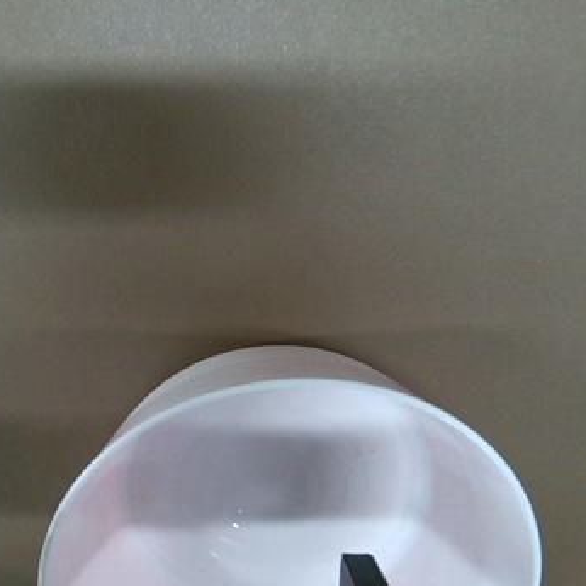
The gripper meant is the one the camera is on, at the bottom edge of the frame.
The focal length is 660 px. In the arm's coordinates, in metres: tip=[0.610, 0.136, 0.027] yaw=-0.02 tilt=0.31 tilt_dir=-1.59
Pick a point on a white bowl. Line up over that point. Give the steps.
White bowl: at (276, 459)
Spot straight below the gripper: (166, 480)
Offset right in the picture ≈ 0.033 m
Offset up in the picture ≈ 0.006 m
Picture right, in the arm's axes = (cos(yaw), sin(yaw)) = (cos(-0.02), sin(-0.02)) = (1.000, -0.020)
Picture up, in the arm's axes = (-sin(yaw), cos(yaw)) = (0.020, 1.000)
Move = offset right × picture right + offset up × picture up = 0.033 × (1.000, -0.020) + 0.006 × (0.020, 1.000) = (0.033, 0.005) m
Target = tip + move = (0.610, 0.136) + (0.033, 0.005) = (0.643, 0.141) m
Distance to move = √(0.033² + 0.005²) = 0.033 m
Lined up before the move (within 0.02 m)? 0.033 ≥ 0.02, so no
